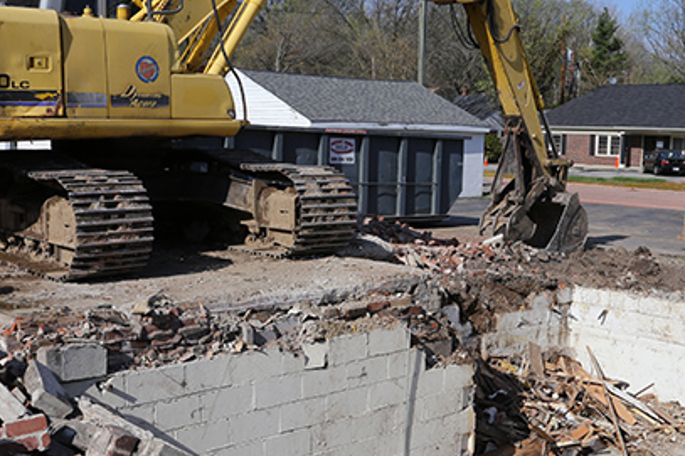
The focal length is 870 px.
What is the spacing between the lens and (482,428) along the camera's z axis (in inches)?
345

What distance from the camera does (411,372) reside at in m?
7.68

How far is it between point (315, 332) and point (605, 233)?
10829 millimetres

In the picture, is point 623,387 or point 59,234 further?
point 623,387

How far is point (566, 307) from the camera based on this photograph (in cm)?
1062

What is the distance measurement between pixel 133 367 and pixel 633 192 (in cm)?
2449

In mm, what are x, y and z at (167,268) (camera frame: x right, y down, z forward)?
(-1774, 416, 8968)

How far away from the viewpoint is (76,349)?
19.4ft

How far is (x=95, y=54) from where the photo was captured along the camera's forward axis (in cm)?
804

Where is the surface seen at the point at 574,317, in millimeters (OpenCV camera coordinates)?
(2874, 1104, 10643)

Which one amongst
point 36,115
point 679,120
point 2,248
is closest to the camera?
point 36,115

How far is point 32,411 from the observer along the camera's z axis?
5.28 m

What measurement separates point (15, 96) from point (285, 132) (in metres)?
8.49

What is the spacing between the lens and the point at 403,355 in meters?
7.61

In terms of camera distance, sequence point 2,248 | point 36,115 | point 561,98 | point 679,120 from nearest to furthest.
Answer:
point 36,115
point 2,248
point 679,120
point 561,98

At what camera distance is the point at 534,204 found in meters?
12.1

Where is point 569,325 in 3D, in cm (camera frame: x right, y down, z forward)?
(282, 121, 1067)

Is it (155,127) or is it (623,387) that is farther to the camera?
(623,387)

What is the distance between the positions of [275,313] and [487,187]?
22344mm

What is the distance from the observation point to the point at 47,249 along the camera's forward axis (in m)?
8.56

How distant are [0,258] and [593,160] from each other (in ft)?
128

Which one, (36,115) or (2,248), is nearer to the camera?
(36,115)

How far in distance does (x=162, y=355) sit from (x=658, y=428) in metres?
5.84
